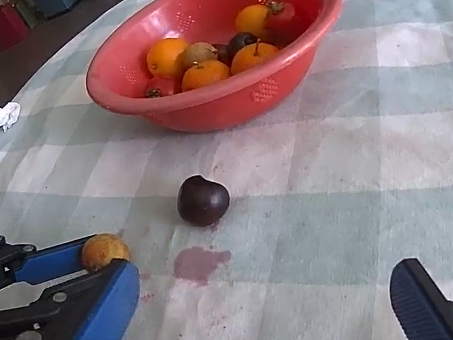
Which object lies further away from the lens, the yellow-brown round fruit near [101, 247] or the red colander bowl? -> The red colander bowl lies farther out.
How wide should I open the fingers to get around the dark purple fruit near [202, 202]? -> Approximately 0.029 metres.
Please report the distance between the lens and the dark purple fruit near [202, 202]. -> About 0.210 metres from the camera.
